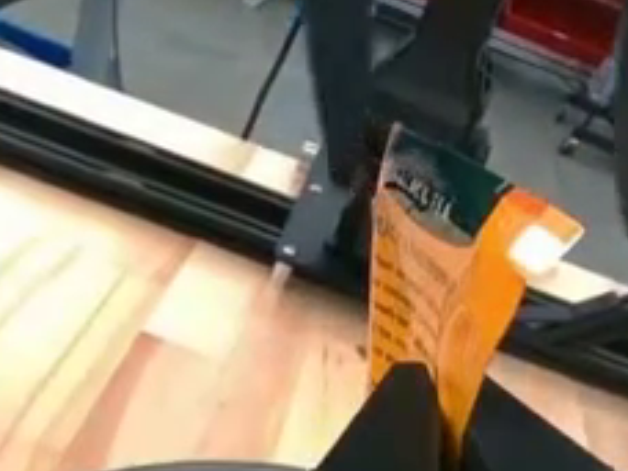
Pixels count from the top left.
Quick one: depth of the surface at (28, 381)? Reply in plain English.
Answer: I'd say 44.3 centimeters.
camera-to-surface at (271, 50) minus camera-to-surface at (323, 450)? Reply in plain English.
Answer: My estimate is 331.7 centimeters.
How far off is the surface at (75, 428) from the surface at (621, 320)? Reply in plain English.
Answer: About 36.1 centimeters.
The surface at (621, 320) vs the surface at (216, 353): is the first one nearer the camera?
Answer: No.
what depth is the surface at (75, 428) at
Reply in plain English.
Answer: Close to 42.6 centimeters.
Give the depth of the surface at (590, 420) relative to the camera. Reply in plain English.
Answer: Approximately 57.3 centimeters.
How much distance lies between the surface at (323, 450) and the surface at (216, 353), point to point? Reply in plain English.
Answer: Around 8.7 centimeters, point to point.
